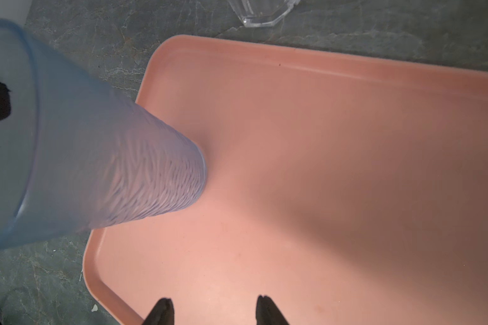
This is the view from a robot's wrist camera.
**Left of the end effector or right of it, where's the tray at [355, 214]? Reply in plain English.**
To reach the tray at [355, 214], the hand has to go right.

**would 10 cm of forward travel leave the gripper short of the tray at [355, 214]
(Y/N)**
N

